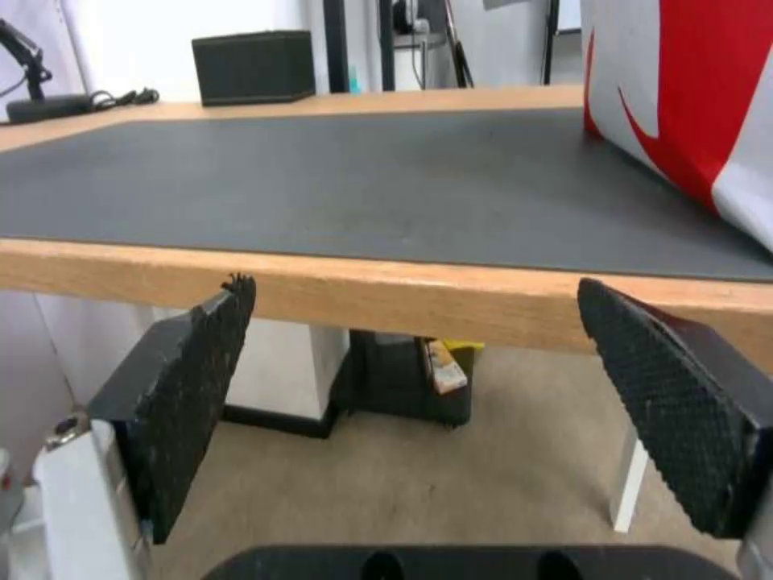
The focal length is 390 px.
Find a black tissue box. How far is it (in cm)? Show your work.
Position in the image: (264, 67)
Opposite edges: (197, 74), (312, 63)
Apparent size = sqrt((312 - 197)^2 + (74 - 63)^2) = 116 px
Real size: about 22.4 cm
Distance = focal length * real size / apparent size = 390 * 22.4 / 116 = 75.3 cm
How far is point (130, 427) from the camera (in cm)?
7.0
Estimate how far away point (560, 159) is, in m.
0.360
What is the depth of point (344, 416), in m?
1.260
